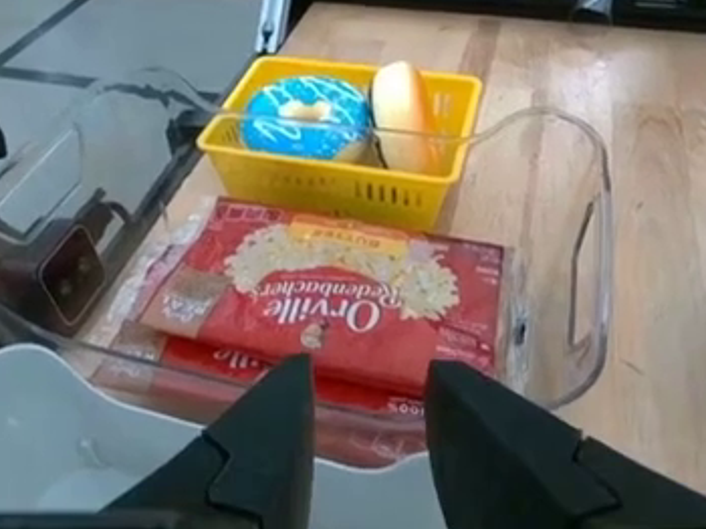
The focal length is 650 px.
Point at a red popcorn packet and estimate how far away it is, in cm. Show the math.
Pixel: (289, 283)
Opposite edges: (151, 269), (499, 329)
Apparent size = √((499 - 151)² + (329 - 269)²) = 353 px
Actual size ≈ 17.1 cm
Depth = focal length × actual size / apparent size = 650 × 17.1 / 353 = 31.5 cm
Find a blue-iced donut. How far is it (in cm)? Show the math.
Pixel: (307, 95)
Opposite edges: (246, 110), (370, 123)
Apparent size = √((370 - 246)² + (123 - 110)²) = 125 px
Actual size ≈ 7.5 cm
Depth = focal length × actual size / apparent size = 650 × 7.5 / 125 = 39.0 cm
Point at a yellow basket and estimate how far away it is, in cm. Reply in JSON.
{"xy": [374, 194], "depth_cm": 36.7}
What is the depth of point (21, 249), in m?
0.31
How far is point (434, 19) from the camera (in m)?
0.60
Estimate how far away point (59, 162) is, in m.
0.33
